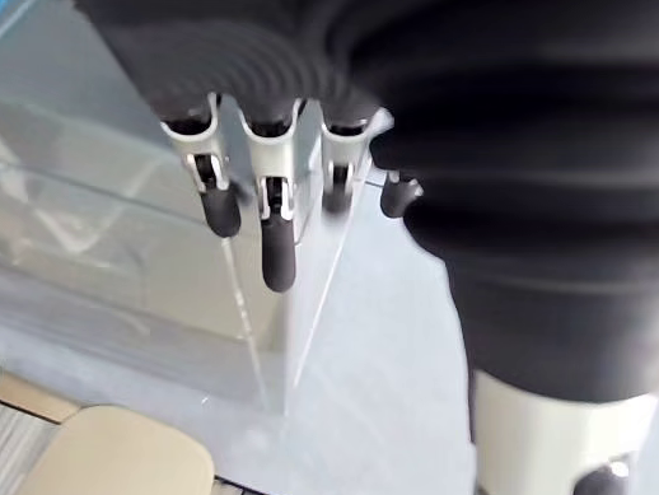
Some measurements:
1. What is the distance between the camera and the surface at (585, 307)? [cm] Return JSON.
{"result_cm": 6.1}
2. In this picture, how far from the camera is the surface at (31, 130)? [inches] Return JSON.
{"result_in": 6.0}
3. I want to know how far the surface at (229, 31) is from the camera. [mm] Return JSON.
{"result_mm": 70}
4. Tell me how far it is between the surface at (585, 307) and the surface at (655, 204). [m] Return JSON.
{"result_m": 0.018}
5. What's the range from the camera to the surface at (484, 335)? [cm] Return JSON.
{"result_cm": 7.2}
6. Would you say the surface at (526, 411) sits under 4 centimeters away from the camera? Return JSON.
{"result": false}
